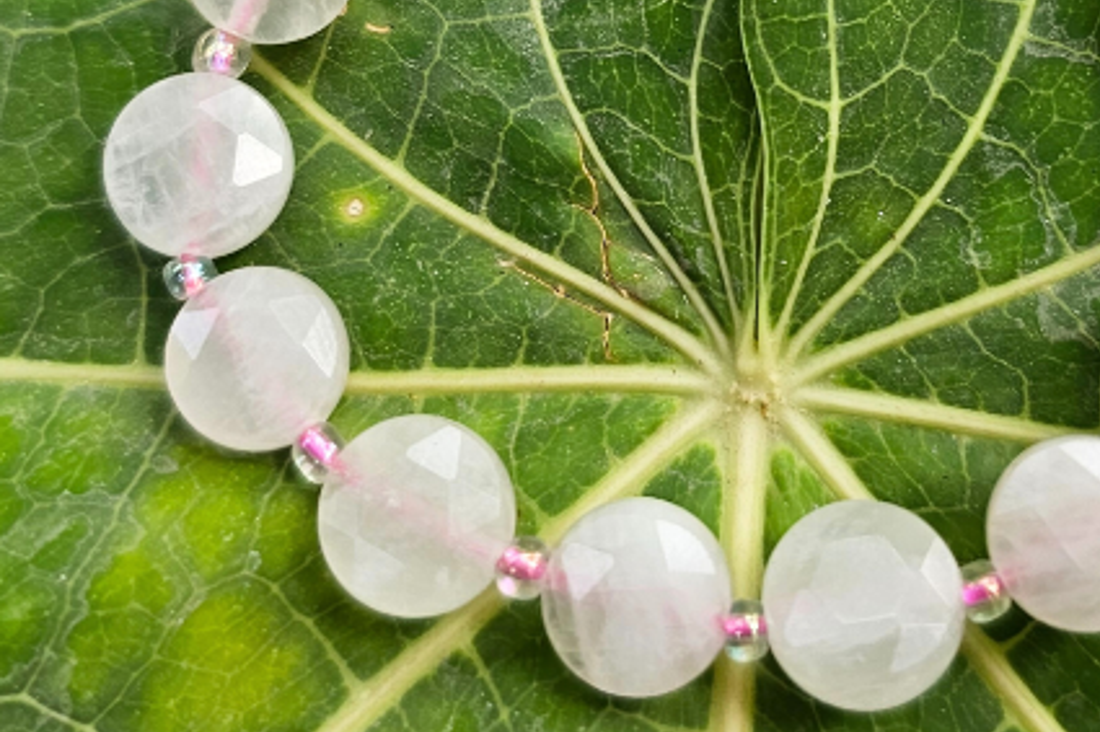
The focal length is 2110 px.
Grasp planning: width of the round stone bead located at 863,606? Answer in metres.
0.012 m
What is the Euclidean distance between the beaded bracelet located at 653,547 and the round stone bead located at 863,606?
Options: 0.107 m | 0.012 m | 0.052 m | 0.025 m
0.012 m
